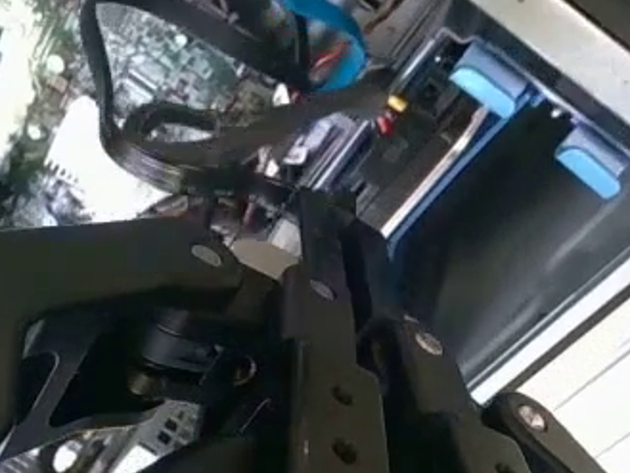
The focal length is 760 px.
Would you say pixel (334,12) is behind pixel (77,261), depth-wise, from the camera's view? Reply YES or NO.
YES
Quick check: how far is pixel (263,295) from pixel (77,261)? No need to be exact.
33mm
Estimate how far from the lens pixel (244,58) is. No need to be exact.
323mm
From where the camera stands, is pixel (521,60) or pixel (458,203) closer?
pixel (521,60)
